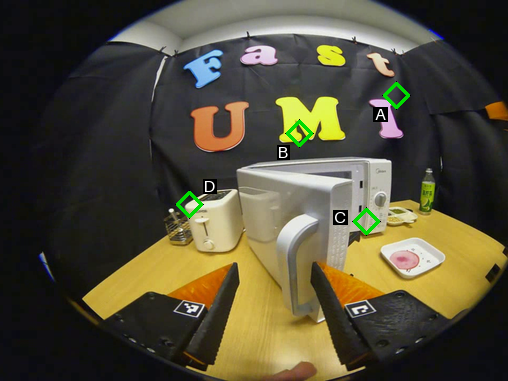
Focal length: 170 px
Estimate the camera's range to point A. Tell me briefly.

59 cm, roughly.

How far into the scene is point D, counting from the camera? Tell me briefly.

44 cm.

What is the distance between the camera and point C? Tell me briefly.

Estimated at 38 cm.

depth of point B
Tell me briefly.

Roughly 77 cm.

